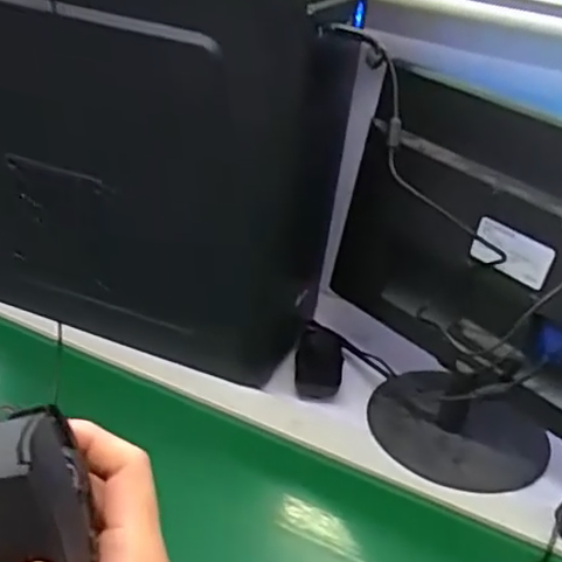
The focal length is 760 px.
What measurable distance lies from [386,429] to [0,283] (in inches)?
19.46

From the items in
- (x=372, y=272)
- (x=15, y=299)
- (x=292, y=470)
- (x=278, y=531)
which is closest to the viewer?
(x=278, y=531)

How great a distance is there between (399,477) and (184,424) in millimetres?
229

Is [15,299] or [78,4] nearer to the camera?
[78,4]

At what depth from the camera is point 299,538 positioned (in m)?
0.68

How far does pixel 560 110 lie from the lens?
2.740 feet

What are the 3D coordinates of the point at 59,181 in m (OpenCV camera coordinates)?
(-0.245, -0.108, 0.848)

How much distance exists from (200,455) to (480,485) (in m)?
0.28

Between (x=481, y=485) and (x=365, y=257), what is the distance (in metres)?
0.26

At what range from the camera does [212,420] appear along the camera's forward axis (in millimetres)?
798

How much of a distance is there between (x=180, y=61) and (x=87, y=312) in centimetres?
32.0

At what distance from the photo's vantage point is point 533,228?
0.68m

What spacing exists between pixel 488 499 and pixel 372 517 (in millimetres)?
117

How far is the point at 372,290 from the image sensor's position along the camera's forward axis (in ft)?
2.74

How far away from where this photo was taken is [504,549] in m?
0.67

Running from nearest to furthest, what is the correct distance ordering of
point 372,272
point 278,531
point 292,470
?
1. point 278,531
2. point 292,470
3. point 372,272

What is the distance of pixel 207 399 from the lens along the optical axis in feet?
2.69

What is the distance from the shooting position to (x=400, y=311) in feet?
2.71

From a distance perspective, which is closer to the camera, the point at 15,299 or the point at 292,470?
the point at 292,470

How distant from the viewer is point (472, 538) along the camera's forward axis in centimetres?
67.7

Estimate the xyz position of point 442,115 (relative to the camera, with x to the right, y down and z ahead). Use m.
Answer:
(0.161, -0.165, 0.773)

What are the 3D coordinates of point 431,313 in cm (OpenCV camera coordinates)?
(15.9, 3.5, 79.7)
